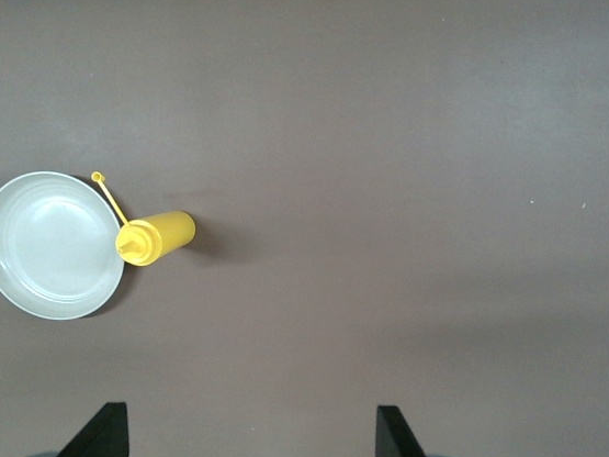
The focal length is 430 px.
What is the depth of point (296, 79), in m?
0.529
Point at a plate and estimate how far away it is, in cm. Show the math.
Position in the image: (51, 257)
Edges: (42, 171), (59, 319)
Apparent span = sqrt((59 - 42)^2 + (319 - 171)^2) = 149 px
Actual span ≈ 19.9 cm
Depth = focal length * actual span / apparent span = 430 * 19.9 / 149 = 57.4 cm
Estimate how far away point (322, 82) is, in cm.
52.8
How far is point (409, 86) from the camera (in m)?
0.523
